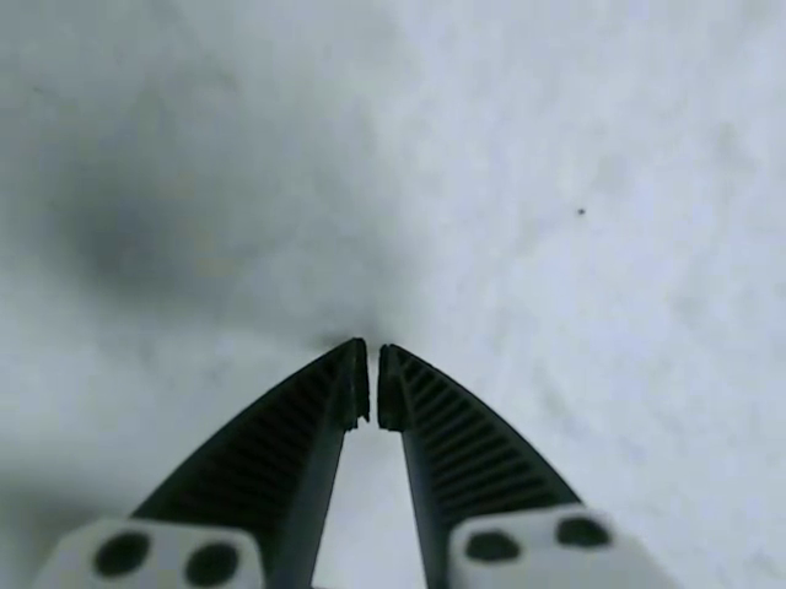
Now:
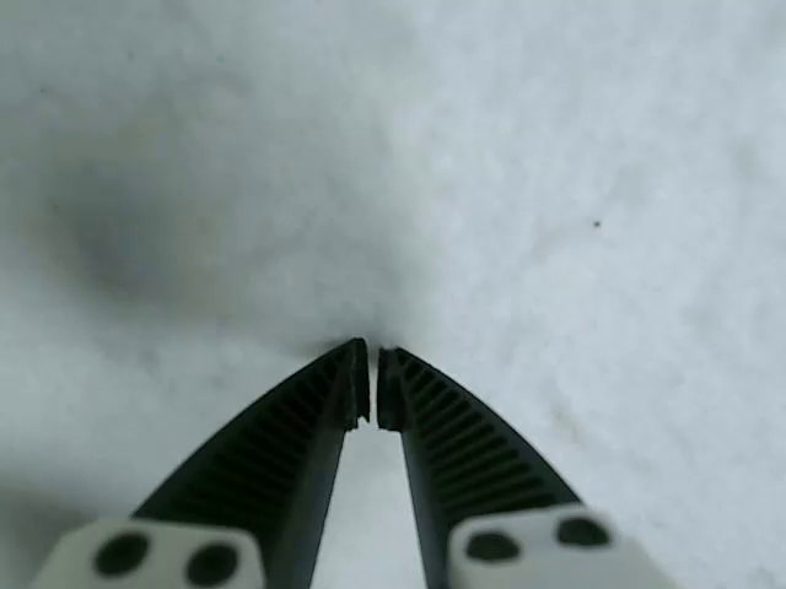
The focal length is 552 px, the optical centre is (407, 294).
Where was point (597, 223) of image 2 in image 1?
[582, 211]
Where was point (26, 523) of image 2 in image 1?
[34, 517]
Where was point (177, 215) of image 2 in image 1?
[171, 212]
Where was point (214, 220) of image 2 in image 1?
[207, 216]
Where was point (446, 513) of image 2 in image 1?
on the gripper
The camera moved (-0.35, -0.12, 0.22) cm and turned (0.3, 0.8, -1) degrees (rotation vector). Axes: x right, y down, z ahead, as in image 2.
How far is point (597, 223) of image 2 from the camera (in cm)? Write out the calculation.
In image 1: (582, 211)
Lens distortion: small
With the camera's turn undone = (582, 211) rotated by (-0.3, -0.8, 1) degrees = (575, 217)
Disparity in x = 575 - 597 = -22 px
Pixels from centre = 575 - 407 = 168 px
Depth = (focal length × move right - pixels from centre × move ahead) / disparity = (552 × (-0.35) - 168 × 0.22) / (-22) = (-193.2 - 36.96) / (-22) = -230.16 / (-22) = 10.5 cm
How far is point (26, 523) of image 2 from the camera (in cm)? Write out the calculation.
In image 1: (34, 517)
Lens distortion: small
With the camera's turn undone = (34, 517) rotated by (-0.3, -0.8, 1) degrees = (18, 516)
Disparity in x = 18 - 26 = -8 px, too small to triangulate
Depth ≈ 15.2 cm
